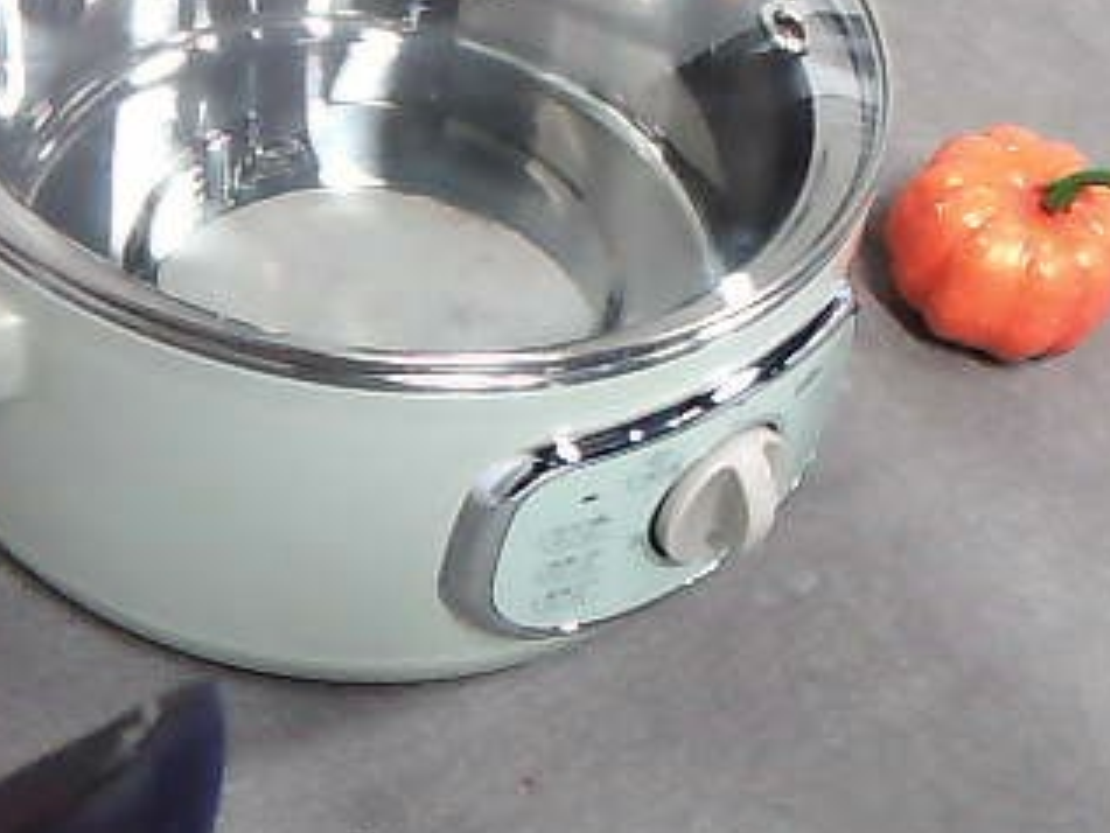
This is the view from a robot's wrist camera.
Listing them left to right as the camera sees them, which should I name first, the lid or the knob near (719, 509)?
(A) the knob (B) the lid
(B) the lid
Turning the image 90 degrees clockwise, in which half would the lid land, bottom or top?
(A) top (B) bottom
(A) top
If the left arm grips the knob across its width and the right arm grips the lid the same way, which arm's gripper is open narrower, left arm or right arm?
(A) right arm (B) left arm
(B) left arm
